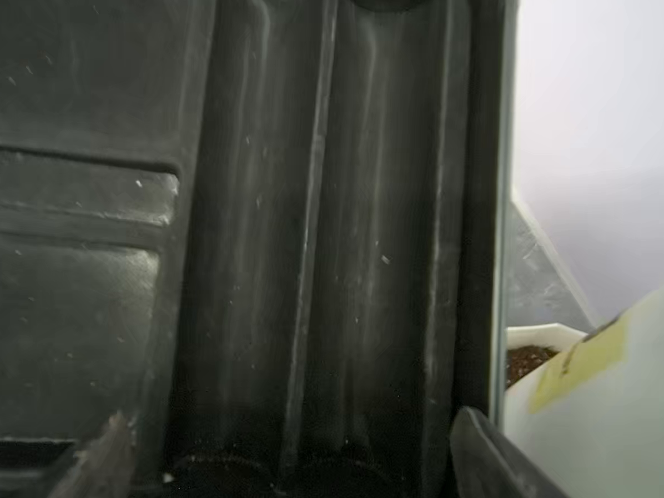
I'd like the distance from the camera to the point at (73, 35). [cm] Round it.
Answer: 12cm
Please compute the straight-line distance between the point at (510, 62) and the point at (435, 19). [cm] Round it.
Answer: 3cm
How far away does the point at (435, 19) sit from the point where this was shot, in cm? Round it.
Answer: 14cm
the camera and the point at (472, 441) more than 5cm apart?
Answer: yes
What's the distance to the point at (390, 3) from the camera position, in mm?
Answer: 138mm
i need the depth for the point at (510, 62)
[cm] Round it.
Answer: 13cm
